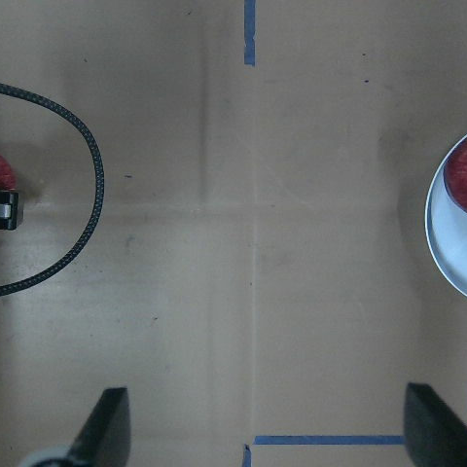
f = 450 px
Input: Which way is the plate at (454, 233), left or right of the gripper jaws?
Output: right
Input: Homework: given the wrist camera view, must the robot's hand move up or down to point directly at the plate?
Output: up
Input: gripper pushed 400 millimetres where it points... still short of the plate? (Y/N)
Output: N
